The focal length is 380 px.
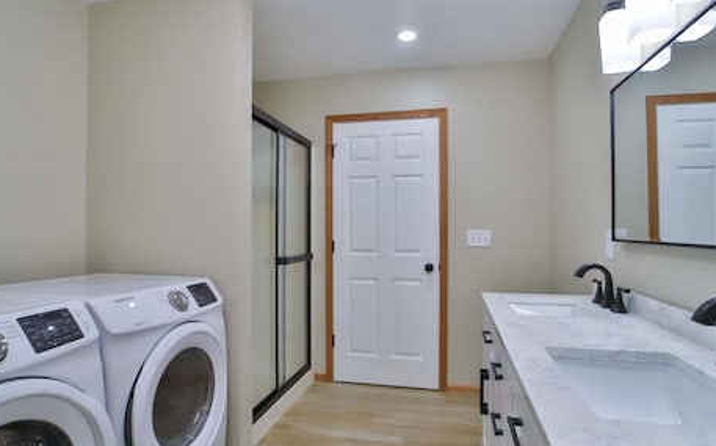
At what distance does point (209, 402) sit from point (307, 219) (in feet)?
5.52

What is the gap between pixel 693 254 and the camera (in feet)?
3.89

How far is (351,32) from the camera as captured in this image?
245 centimetres

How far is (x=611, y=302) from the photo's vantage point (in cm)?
154

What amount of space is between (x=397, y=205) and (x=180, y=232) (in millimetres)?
1603

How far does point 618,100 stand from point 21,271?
2.76 metres

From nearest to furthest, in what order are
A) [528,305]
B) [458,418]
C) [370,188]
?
[528,305] → [458,418] → [370,188]

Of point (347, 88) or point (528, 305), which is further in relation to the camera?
point (347, 88)

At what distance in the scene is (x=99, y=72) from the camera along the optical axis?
210 cm

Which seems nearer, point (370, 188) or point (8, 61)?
point (8, 61)

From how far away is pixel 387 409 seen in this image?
253 centimetres

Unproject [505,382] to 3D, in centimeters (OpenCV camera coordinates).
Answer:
(44, 48, 112)

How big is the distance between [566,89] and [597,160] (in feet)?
2.33

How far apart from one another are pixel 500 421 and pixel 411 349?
5.78 feet

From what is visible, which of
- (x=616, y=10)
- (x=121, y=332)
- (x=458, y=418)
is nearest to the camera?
(x=121, y=332)

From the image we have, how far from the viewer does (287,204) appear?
8.93 ft

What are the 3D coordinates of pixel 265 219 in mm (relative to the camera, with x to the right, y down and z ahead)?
(-572, -10, 2372)

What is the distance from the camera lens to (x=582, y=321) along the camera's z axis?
133 centimetres

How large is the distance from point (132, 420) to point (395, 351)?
2030 millimetres

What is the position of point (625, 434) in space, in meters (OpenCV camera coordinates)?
(0.42, 0.33, 0.58)

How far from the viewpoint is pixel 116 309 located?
49.4 inches

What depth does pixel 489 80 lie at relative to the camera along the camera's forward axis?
291 cm
